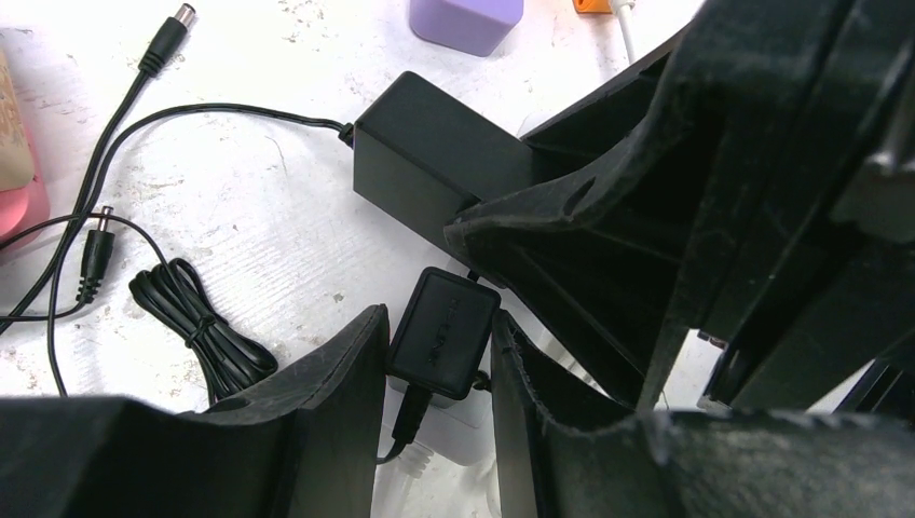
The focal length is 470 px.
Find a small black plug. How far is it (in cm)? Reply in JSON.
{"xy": [99, 242], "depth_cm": 16.8}
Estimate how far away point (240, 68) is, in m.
0.21
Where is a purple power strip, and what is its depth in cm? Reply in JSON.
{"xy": [468, 26], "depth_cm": 22.8}
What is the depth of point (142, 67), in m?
0.19
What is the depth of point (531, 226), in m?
0.10
